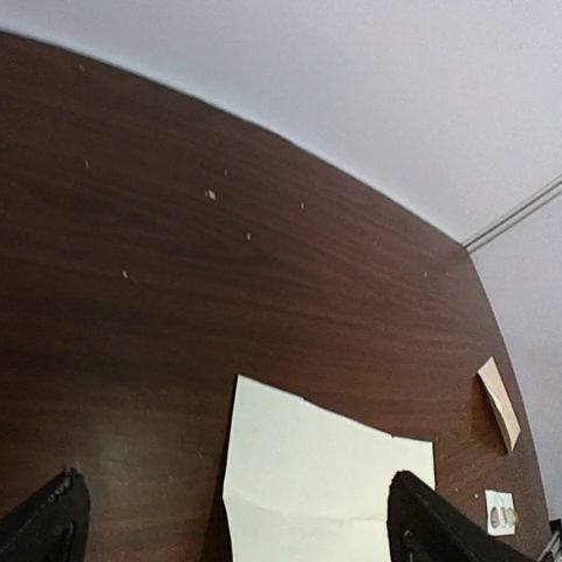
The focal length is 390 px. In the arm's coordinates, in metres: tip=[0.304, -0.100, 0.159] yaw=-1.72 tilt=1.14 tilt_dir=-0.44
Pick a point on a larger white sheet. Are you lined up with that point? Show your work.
Larger white sheet: at (310, 473)
Going straight down, the gripper lands at: (97, 512)
Offset right in the picture ≈ 0.165 m
Offset up in the picture ≈ 0.044 m
Picture right, in the arm's axes = (cos(yaw), sin(yaw)) = (cos(-1.72), sin(-1.72)) = (-0.149, -0.989)
Picture up, in the arm's axes = (-sin(yaw), cos(yaw)) = (0.989, -0.149)
Move = offset right × picture right + offset up × picture up = 0.165 × (-0.149, -0.989) + 0.044 × (0.989, -0.149) = (0.019, -0.170) m
Goal = tip + move = (0.304, -0.100) + (0.019, -0.170) = (0.323, -0.270) m
Distance to move = √(0.019² + (-0.170)²) = 0.171 m
Lined up (within 0.02 m)? 0.171 ≥ 0.02, so no
